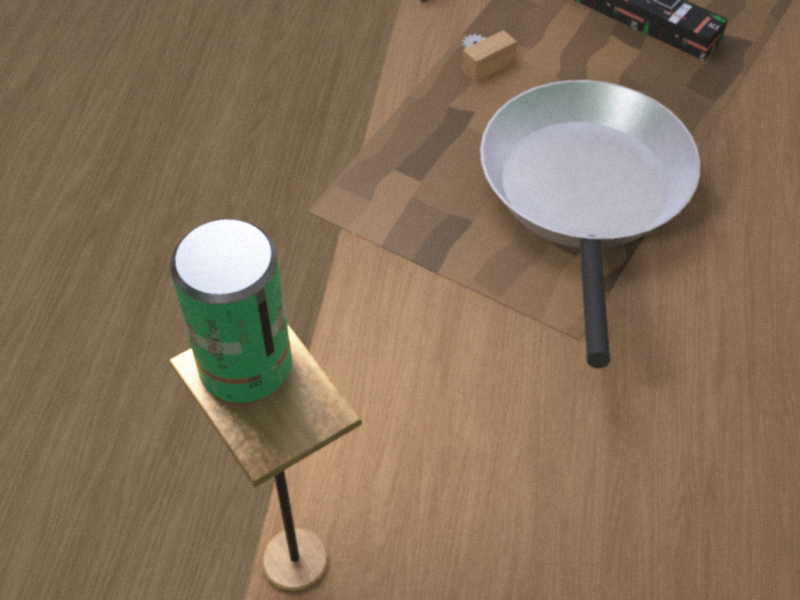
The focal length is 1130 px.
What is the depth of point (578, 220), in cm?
124.2
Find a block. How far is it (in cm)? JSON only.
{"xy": [489, 55], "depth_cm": 136.2}
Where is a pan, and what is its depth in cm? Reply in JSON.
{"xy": [590, 175], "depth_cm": 128.2}
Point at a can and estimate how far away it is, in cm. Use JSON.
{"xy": [233, 309], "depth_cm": 68.4}
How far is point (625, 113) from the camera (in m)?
1.316
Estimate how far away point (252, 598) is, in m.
0.991
